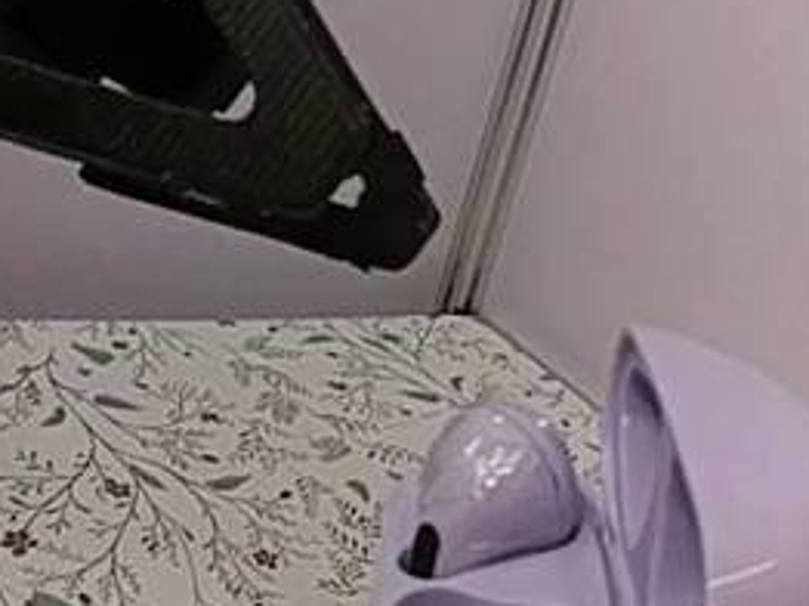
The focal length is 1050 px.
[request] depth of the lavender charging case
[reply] Around 6.7 cm.
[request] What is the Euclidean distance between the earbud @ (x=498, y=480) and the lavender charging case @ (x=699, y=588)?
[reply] Around 2.2 cm.
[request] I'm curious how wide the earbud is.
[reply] Around 1.3 cm.
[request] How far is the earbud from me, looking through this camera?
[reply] Around 8.3 cm.
